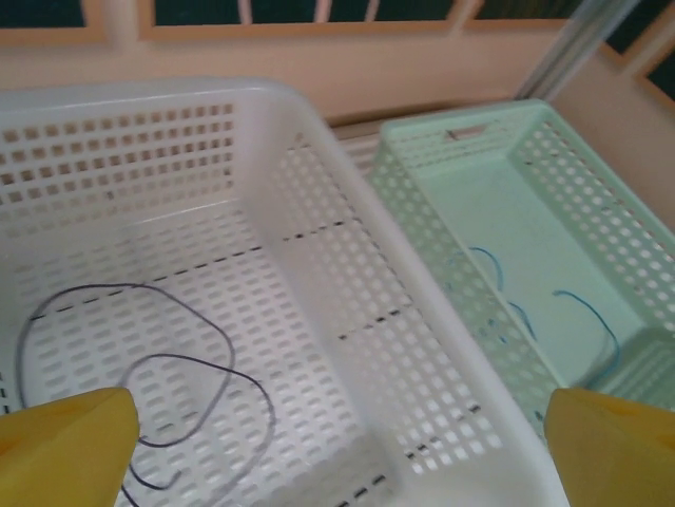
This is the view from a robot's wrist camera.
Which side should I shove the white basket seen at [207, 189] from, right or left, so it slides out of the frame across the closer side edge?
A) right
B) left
A)
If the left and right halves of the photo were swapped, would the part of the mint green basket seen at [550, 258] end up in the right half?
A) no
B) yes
A)
